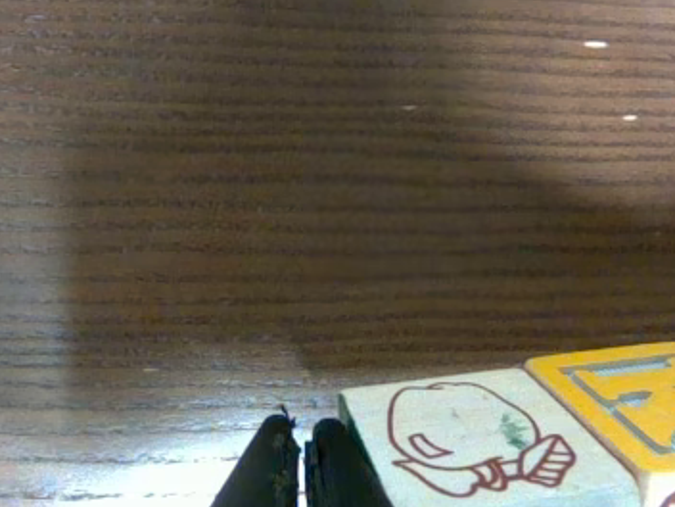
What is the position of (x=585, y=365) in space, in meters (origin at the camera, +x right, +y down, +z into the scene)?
(0.043, 0.020, 0.112)

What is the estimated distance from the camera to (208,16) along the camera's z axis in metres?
0.118

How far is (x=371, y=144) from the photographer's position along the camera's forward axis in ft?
0.419

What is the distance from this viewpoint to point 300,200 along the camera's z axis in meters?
0.126

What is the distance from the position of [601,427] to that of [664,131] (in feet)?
0.258

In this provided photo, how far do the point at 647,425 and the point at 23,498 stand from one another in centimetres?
11.2

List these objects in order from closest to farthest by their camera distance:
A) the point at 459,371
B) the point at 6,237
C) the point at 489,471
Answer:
the point at 489,471
the point at 6,237
the point at 459,371

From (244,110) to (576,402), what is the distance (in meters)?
0.079

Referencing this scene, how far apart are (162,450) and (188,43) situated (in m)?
0.081

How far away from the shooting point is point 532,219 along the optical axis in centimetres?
13.7

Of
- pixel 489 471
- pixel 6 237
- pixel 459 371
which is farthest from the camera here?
pixel 459 371

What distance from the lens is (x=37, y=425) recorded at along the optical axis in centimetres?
11.9

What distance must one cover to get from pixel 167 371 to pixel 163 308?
0.013 meters

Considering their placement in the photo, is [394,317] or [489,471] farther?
[394,317]

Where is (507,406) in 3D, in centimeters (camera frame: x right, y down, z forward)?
(2.7, 2.4, 10.0)

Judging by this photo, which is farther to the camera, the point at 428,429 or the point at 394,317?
the point at 394,317

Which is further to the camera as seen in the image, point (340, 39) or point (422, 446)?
point (340, 39)

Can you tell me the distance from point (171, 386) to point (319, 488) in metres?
0.057

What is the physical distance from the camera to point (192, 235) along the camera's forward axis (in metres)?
0.122

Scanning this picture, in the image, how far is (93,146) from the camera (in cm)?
11.6

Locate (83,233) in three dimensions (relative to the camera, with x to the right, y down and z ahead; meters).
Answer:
(-0.049, -0.004, 0.117)

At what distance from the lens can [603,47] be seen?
0.137 metres

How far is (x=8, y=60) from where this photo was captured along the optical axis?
0.111 m
